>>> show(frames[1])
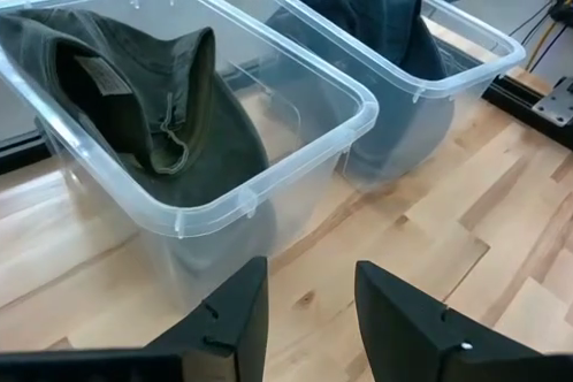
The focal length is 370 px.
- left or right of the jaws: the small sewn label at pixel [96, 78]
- Left, no doubt.
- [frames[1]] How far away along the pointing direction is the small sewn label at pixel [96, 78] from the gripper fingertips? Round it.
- Approx. 6 inches.
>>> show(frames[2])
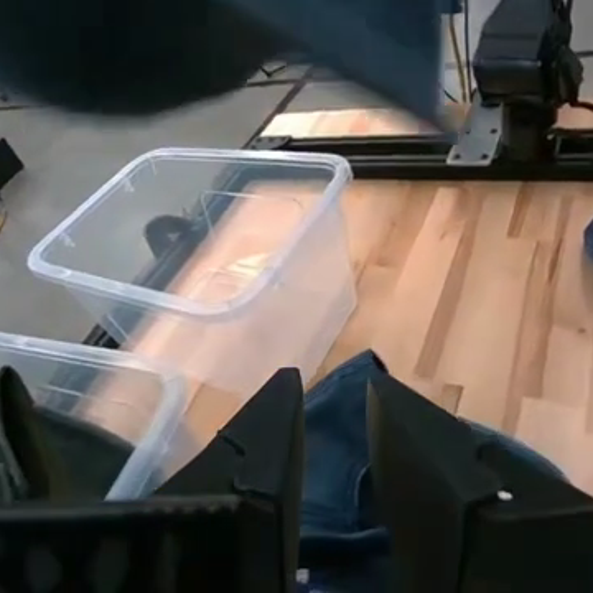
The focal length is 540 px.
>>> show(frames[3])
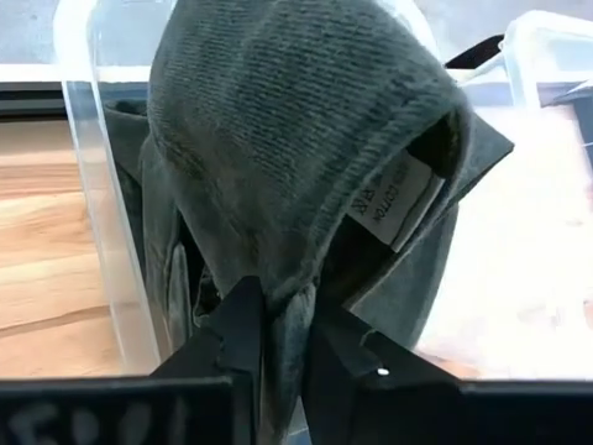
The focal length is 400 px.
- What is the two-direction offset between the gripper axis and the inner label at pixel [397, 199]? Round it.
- Adjust 1 inch right and 1 inch up.
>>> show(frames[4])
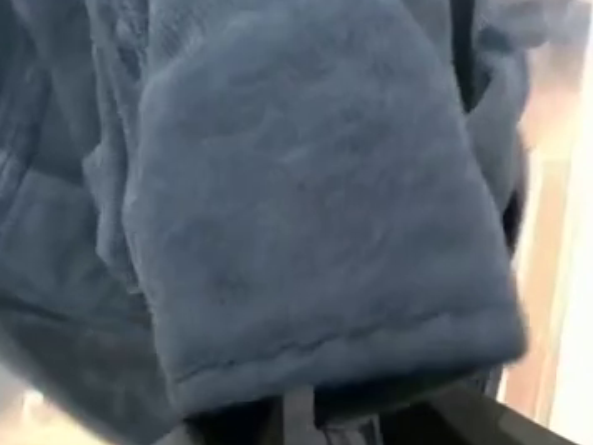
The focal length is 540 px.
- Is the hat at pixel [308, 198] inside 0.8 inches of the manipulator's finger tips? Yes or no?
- No.
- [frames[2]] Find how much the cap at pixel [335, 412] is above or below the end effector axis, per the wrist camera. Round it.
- Estimate: 6 inches down.
